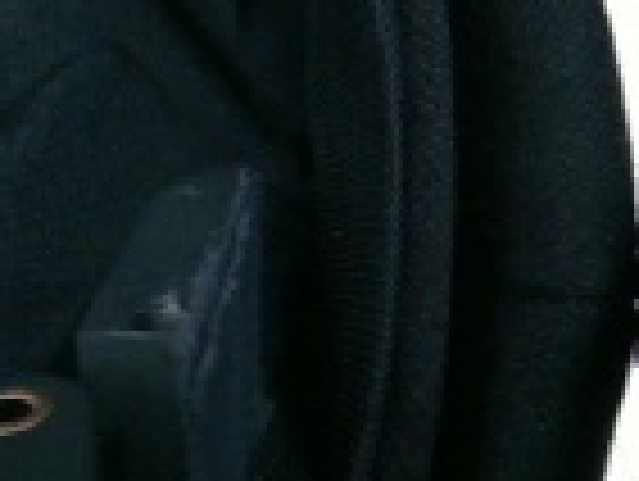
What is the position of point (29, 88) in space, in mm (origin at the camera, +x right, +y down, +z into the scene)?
(-30, -16, 102)

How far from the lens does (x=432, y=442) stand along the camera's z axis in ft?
0.30

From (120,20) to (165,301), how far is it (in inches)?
1.72

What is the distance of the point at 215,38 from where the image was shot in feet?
0.34

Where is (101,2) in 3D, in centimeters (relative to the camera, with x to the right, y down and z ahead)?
(-2.3, -2.5, 10.4)

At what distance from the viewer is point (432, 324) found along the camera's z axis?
91mm

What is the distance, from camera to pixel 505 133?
0.290ft

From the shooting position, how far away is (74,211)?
10.1 cm

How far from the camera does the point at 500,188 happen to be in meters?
0.09

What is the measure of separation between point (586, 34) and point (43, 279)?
0.06m

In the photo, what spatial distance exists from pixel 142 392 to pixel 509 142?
40mm

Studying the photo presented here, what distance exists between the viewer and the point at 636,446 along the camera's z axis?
0.15 metres

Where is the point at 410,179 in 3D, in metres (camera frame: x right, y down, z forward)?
(0.008, -0.005, 0.086)

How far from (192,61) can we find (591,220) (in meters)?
0.04

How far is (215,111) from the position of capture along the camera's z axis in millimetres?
106

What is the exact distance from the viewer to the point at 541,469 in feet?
0.32
